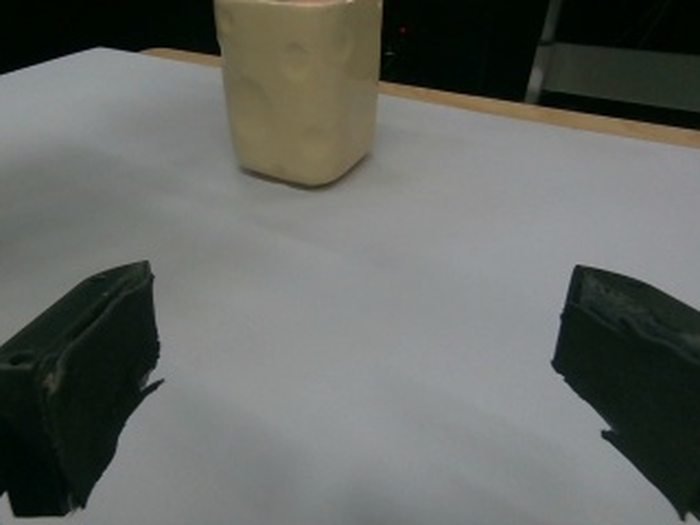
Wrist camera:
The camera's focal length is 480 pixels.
[request] depth of point (681,95) relative to point (200,440), how much more
Use meters.
[reply] 1.291
[request] Estimate the distance that separates point (692,206) and point (681,95). Use meters.
[reply] 1.452
[request] Say the depth of point (79,456). Use meters.
[reply] 0.062
[request] Measure how far point (572,480) and point (79,456) are from each other. Use meters.
[reply] 0.155
